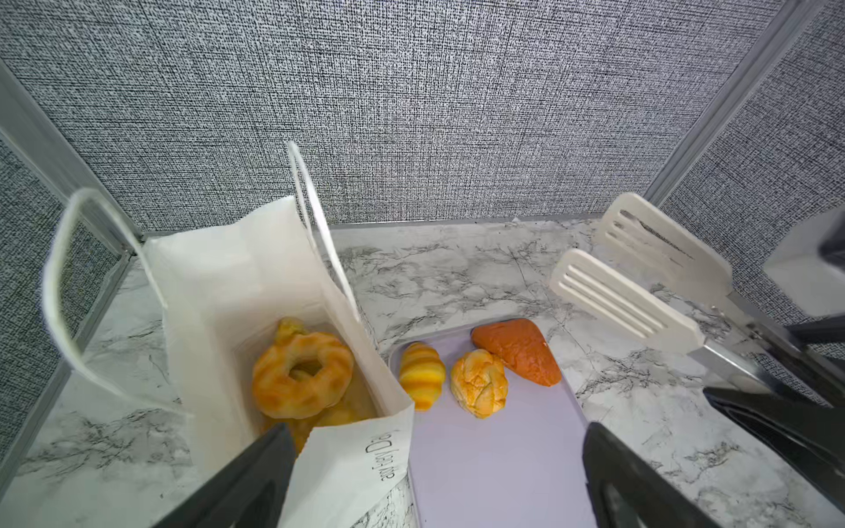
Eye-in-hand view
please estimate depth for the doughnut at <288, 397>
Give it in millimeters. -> About 290 millimeters from the camera.
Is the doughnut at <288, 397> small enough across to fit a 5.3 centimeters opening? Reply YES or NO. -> NO
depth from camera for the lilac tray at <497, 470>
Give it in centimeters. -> 38.8 centimeters.
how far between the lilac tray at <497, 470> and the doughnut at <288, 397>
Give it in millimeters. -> About 278 millimeters apart.
